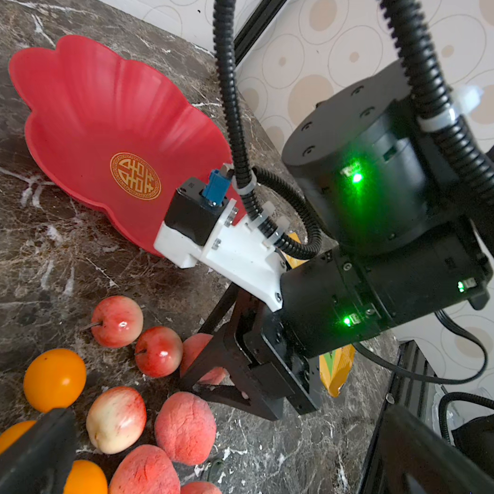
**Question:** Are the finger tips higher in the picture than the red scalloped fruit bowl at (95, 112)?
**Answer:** no

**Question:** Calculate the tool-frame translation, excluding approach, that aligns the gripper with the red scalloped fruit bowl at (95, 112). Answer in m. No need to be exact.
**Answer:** left: 0.14, up: 0.05

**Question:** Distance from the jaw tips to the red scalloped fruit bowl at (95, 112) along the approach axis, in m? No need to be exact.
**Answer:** 0.30

